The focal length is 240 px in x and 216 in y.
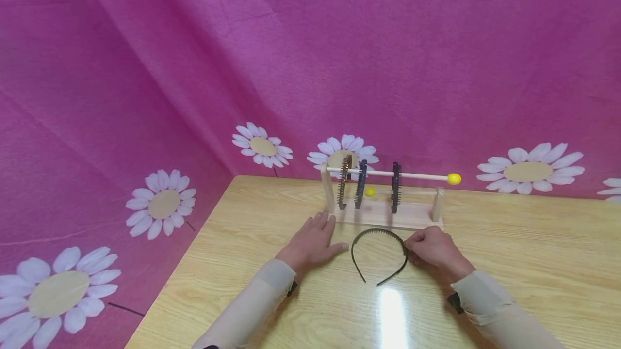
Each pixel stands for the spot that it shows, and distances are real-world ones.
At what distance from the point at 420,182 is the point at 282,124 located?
388 mm

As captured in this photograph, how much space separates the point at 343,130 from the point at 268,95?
190mm

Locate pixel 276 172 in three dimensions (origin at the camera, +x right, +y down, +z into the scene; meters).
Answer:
(-0.097, -0.008, 0.778)

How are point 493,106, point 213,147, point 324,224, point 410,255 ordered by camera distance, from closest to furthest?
point 493,106 < point 410,255 < point 324,224 < point 213,147

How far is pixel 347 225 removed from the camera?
623mm

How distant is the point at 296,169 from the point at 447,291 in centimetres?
47.9

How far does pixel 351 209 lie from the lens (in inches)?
25.29

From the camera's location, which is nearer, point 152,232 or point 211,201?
point 152,232

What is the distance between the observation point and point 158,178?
0.531 m

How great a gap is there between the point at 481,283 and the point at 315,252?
11.04 inches

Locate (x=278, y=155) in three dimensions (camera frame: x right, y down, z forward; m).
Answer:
(-0.079, -0.062, 0.692)

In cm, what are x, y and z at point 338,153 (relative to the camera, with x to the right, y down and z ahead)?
(8.3, -6.0, 62.3)

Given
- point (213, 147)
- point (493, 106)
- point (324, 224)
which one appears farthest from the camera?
point (213, 147)

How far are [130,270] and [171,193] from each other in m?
0.191

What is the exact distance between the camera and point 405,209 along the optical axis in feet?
1.978

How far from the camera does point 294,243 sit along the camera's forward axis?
0.508 metres

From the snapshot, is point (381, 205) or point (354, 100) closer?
point (354, 100)

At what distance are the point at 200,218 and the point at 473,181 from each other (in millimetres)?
730

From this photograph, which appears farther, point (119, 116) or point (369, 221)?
point (369, 221)

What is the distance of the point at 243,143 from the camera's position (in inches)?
27.15

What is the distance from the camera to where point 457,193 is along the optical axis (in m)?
0.613

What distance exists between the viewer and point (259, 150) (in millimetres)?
700

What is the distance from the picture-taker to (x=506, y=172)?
0.539m
